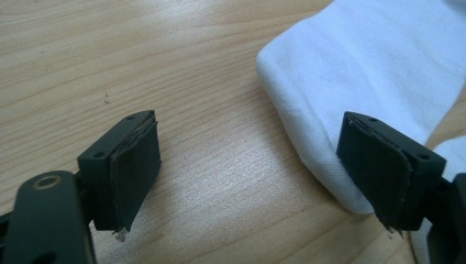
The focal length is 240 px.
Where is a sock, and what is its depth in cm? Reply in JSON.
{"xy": [367, 59], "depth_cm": 11.7}
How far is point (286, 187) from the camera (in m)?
0.10
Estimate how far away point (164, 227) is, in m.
0.09
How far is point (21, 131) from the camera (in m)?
0.11
